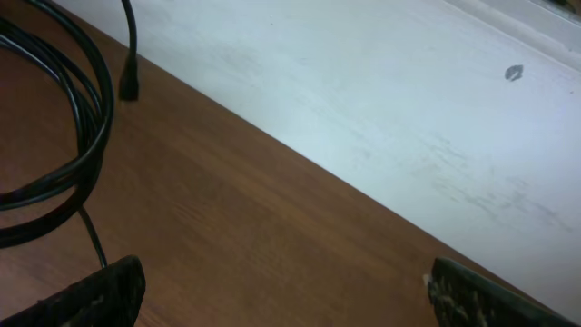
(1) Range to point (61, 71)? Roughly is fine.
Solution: 17 centimeters
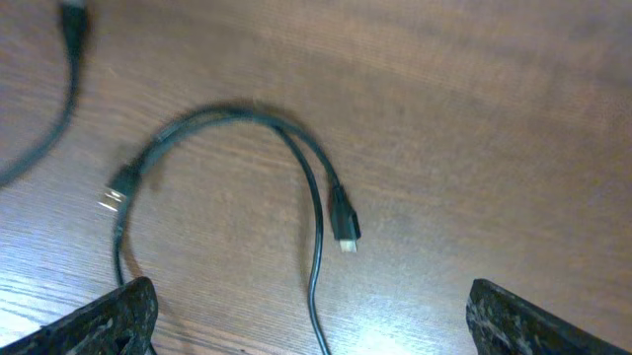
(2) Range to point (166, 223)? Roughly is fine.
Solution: 25 centimeters
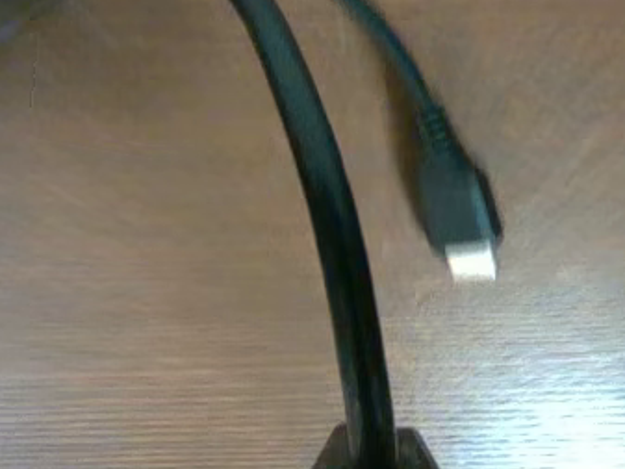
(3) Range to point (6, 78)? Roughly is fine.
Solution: 18 centimeters
